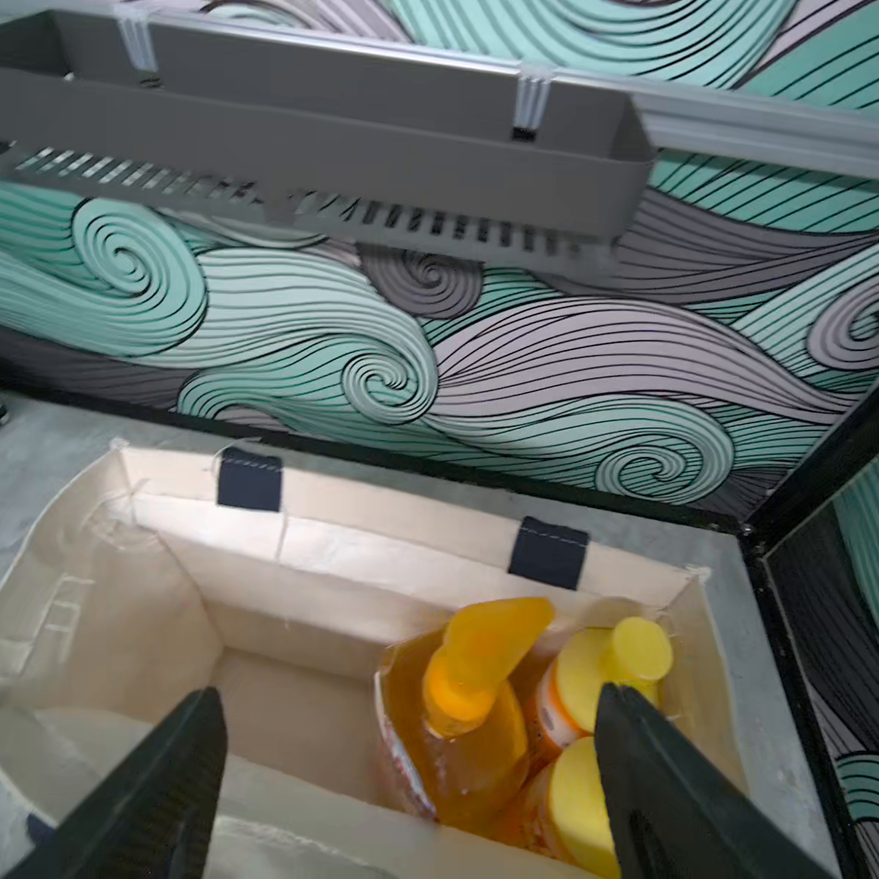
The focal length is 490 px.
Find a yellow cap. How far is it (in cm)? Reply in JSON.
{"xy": [492, 633], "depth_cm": 23.4}
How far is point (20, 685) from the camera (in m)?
0.235
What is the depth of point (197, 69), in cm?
36.2
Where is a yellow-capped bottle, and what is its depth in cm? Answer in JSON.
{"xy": [624, 654], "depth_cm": 23.7}
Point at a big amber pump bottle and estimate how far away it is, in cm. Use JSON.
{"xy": [448, 706], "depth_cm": 23.9}
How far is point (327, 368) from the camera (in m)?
0.581
